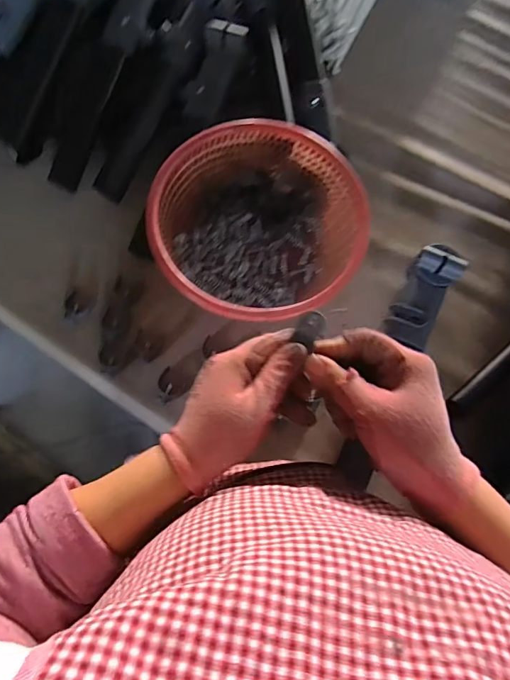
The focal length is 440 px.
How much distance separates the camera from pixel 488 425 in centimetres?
61.8

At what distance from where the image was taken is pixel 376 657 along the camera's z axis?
17.8 centimetres

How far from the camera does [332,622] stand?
0.18m

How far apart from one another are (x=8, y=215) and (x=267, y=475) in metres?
0.61

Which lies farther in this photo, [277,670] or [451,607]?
[451,607]

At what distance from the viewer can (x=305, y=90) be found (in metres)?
0.71

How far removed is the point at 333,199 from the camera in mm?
687

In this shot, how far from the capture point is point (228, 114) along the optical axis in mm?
698

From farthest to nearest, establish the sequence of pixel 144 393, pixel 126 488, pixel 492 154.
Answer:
pixel 492 154 > pixel 144 393 > pixel 126 488

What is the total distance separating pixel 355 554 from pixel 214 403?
0.13 metres

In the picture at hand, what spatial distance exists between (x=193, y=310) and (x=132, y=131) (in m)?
0.31

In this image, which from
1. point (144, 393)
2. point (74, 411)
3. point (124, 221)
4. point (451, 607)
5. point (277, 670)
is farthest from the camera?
point (74, 411)

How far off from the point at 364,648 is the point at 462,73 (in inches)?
37.91

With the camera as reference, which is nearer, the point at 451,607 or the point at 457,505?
the point at 451,607

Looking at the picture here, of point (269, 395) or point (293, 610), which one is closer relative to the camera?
point (293, 610)

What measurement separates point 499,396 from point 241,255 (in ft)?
1.36

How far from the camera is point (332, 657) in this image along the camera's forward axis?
6.85 inches

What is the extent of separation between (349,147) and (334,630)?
0.73 metres

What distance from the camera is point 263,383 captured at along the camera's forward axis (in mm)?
319

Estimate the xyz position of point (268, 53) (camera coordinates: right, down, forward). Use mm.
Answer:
(17, -445, 706)

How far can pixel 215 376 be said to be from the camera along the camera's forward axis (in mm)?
315

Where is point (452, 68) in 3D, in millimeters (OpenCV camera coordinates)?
(349, -488, 848)

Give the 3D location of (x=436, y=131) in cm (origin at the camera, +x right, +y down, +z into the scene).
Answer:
(32.3, -37.5, 84.4)
